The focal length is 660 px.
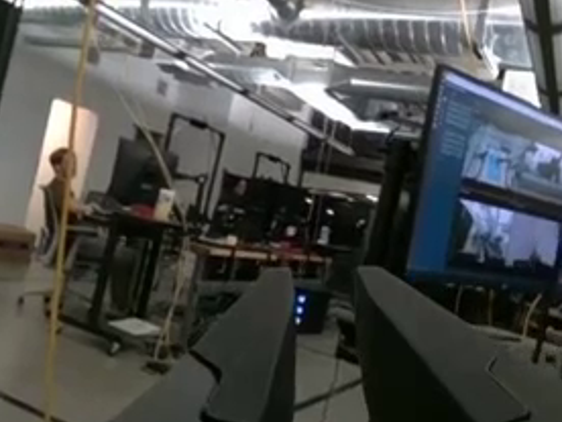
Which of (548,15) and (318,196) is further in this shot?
(318,196)

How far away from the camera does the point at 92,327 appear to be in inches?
197.95

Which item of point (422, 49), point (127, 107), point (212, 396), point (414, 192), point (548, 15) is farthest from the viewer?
point (127, 107)

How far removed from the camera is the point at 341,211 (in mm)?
5810

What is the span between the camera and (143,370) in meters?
4.499

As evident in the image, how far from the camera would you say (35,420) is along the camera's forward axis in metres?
3.182

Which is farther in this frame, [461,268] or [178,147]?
[178,147]

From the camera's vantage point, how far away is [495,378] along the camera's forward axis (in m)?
0.071

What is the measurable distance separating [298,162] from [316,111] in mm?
503

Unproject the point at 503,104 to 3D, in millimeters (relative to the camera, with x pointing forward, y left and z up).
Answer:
(1408, -472, 226)

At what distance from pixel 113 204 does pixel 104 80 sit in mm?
1440

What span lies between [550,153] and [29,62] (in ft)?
16.811

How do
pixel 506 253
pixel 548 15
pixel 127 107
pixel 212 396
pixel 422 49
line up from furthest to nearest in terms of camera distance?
pixel 127 107 > pixel 422 49 > pixel 548 15 > pixel 506 253 > pixel 212 396

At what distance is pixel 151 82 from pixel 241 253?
6.381 ft

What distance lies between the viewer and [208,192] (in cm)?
561.1

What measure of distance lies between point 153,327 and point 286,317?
5.110 m

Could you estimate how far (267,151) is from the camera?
584.9 centimetres

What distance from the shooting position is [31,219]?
5.750 metres

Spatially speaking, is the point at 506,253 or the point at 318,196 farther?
the point at 318,196

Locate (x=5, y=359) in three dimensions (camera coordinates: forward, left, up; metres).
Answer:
(3.974, 1.675, -0.898)

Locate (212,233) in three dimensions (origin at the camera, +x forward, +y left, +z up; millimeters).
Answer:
(5450, 571, -180)

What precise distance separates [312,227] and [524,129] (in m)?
4.351

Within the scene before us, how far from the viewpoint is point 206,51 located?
19.350 feet
